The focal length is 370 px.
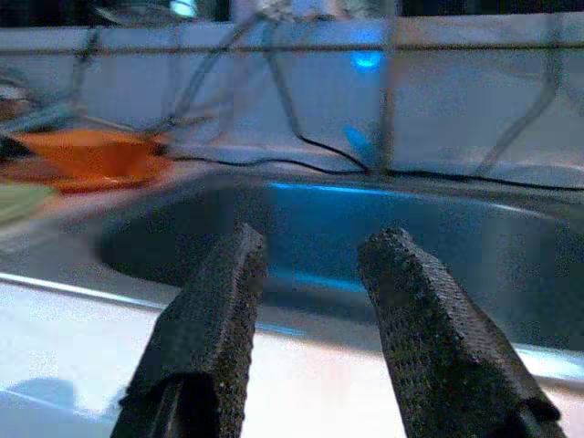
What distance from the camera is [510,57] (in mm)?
471

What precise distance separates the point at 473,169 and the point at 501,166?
0.036m

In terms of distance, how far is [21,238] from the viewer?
0.324 meters

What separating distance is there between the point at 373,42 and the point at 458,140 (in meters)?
0.186

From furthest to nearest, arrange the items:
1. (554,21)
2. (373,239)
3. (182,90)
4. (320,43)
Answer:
(182,90)
(320,43)
(554,21)
(373,239)

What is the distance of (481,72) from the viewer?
0.487 metres

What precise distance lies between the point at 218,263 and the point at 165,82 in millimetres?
659

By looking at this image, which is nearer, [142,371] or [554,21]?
[142,371]

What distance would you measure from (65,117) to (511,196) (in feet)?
2.589

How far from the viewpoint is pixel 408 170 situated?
1.815 feet

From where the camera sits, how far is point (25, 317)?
8.24 inches

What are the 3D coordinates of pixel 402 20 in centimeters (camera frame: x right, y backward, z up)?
(15.4, -51.1, 26.9)

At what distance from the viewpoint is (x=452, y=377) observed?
62 millimetres

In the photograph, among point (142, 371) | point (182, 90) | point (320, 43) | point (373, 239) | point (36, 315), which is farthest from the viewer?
point (182, 90)

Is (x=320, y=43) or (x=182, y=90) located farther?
(x=182, y=90)

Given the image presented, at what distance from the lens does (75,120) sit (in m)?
0.720

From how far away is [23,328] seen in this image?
20.0 cm

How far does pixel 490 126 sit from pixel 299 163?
11.37 inches

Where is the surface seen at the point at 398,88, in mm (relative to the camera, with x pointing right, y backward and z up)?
(149, -518, 176)

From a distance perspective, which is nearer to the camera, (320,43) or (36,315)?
(36,315)

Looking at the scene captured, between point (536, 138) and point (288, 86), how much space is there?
0.366m

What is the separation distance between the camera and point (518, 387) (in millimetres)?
56

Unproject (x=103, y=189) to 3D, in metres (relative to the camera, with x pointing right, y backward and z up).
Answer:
(-0.246, -0.477, 0.032)
